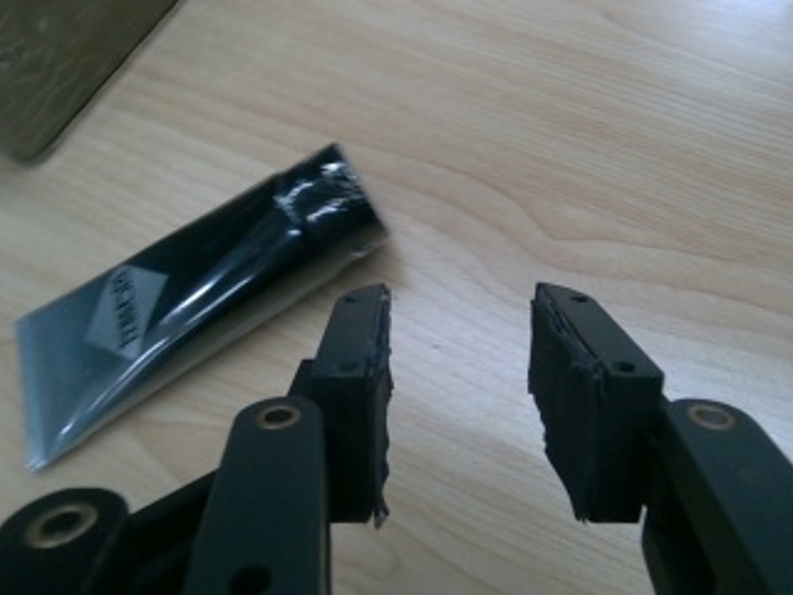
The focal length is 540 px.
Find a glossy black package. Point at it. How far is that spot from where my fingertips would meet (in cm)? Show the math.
Where the fingertips would meet: pixel (458, 328), depth ≈ 11.2 cm
Glossy black package: pixel (152, 316), depth ≈ 17.7 cm
Forward = object depth − fingertip depth = 17.7 − 11.2 = 6.5 cm
Right of the fingertips ≈ -9.6 cm
Down from the fingertips ≈ 0.0 cm
Total distance = √(forward² + right² + down²) = √(6.5² + (-9.6)² + 0.0²) = 11.6 cm
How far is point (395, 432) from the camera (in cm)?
17.5
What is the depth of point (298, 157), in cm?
22.1
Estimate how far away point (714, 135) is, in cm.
20.0
